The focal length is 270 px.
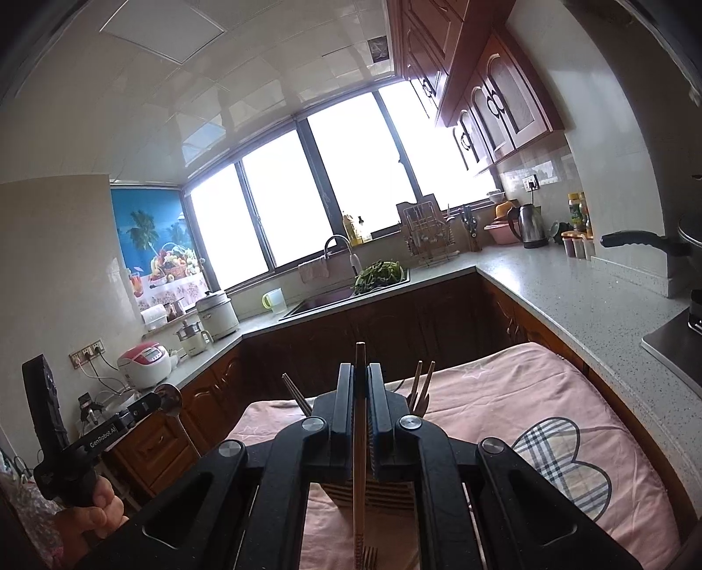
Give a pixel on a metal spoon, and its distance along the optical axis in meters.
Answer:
(170, 399), 0.220 meters

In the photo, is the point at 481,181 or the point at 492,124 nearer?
the point at 492,124

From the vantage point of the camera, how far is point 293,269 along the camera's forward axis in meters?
2.018

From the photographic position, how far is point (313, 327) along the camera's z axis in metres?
1.485

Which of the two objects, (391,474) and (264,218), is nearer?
(391,474)

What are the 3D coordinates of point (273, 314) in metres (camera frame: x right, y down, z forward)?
(-0.593, 0.099, 1.877)

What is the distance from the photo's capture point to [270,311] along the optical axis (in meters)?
2.025

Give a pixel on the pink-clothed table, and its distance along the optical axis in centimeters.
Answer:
[504,394], 43.2 centimeters

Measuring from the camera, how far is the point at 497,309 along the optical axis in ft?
3.384

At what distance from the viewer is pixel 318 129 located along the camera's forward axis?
1.893 meters

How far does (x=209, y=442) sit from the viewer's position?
3.546ft

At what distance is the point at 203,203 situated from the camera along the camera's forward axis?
2.214 m

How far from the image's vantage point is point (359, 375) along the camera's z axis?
4.76 inches

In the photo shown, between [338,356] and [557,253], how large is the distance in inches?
49.12

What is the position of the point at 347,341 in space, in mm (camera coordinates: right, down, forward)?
(-52, 225, 1475)

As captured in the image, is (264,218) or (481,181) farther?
(264,218)

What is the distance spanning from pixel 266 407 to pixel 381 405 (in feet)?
2.339

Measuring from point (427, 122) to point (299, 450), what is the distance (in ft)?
7.421

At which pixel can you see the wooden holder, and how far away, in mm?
(373,493), 274 mm

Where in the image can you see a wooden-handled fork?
(360, 438)

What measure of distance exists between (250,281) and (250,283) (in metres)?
0.035
